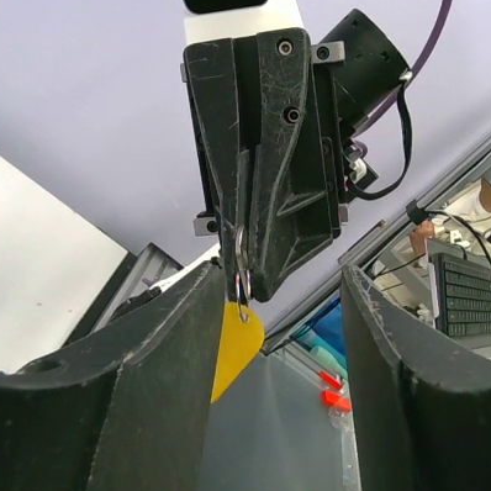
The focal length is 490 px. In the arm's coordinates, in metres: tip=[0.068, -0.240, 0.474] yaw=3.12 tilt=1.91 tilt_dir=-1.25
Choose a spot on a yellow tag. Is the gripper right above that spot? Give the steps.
Yellow tag: at (242, 337)
Where the gripper would land: below the picture
Error right in the picture ≈ 0.009 m
Error up in the picture ≈ 0.002 m
Picture right, in the arm's axes = (cos(yaw), sin(yaw)) = (cos(3.12), sin(3.12)) = (-1.000, 0.022)
Picture up, in the arm's axes = (-sin(yaw), cos(yaw)) = (-0.022, -1.000)
Move = error right × picture right + error up × picture up = 0.009 × (-1.000, 0.022) + 0.002 × (-0.022, -1.000) = (-0.009, -0.002) m
Target = tip + move = (0.068, -0.240) + (-0.009, -0.002) = (0.059, -0.242) m
Distance to move = √((-0.009)² + (-0.002)²) = 0.009 m
Lined up (within 0.02 m)? 0.009 < 0.02, so yes
